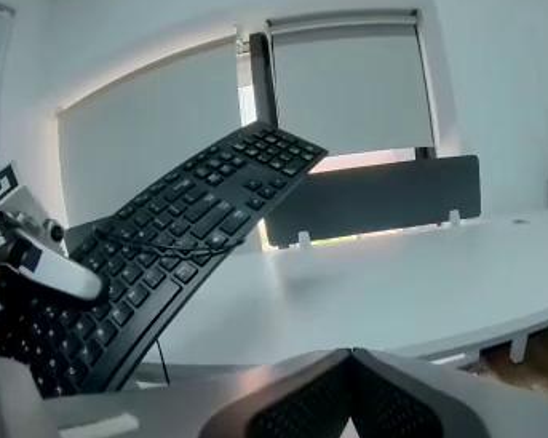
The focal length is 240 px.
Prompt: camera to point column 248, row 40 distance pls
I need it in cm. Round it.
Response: Along the camera's viewing axis, point column 248, row 40 is 107 cm out.

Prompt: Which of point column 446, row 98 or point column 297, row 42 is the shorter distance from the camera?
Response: Of point column 446, row 98 and point column 297, row 42, nearest the camera position is point column 446, row 98.

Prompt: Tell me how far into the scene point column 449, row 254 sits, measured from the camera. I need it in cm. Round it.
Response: The range from the camera to point column 449, row 254 is 45 cm.

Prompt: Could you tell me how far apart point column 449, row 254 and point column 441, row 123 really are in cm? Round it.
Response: The estimated distance from point column 441, row 123 to point column 449, row 254 is 68 cm.

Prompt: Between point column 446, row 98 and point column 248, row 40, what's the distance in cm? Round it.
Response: Straight-line distance, point column 446, row 98 to point column 248, row 40: 95 cm.

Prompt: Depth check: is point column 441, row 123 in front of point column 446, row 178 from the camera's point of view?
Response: no

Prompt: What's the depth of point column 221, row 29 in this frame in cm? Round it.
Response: Relative to the camera, point column 221, row 29 sits at a depth of 99 cm.

